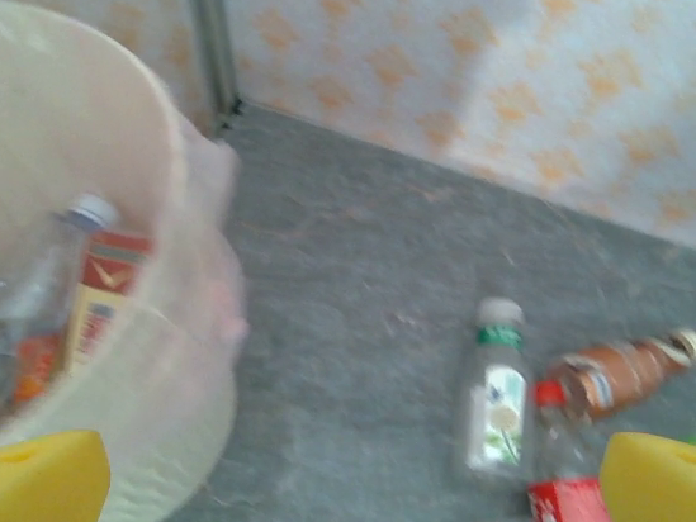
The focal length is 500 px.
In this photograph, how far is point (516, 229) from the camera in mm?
570

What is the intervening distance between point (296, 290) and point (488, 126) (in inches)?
11.32

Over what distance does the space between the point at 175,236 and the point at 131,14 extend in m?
0.397

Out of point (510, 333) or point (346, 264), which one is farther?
point (346, 264)

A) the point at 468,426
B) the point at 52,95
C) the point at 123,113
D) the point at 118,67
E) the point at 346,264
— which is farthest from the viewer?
the point at 346,264

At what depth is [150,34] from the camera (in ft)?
1.689

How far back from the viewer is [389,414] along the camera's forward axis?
0.452m

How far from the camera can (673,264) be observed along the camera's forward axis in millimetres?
558

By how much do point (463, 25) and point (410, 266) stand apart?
246 mm

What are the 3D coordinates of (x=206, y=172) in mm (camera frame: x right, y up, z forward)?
(-63, 39, 222)

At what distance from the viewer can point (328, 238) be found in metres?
0.550

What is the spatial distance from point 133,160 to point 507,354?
332 mm

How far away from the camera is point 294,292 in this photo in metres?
0.513

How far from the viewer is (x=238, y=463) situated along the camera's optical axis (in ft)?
1.392

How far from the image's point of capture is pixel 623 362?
42.9cm

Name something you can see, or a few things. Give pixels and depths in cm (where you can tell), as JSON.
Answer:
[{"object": "bin", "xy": [164, 460], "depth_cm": 31.3}, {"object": "red-labelled bottle", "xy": [572, 513], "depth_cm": 36.3}, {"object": "clear bottle", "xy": [5, 346]}]

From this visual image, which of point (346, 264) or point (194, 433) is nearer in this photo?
point (194, 433)

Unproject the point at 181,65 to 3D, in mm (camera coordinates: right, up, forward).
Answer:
(-194, 228, 583)
